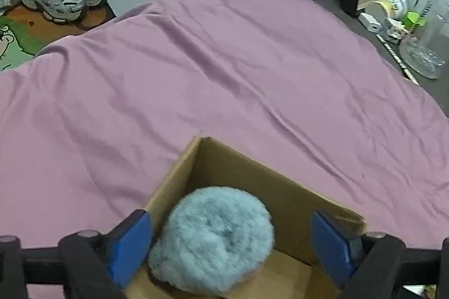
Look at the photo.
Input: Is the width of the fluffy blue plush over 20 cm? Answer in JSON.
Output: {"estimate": false}
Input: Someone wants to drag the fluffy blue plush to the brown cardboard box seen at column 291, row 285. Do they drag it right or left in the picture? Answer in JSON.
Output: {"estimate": "right"}
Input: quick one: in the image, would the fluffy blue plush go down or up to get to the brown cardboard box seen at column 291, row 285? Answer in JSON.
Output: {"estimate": "down"}
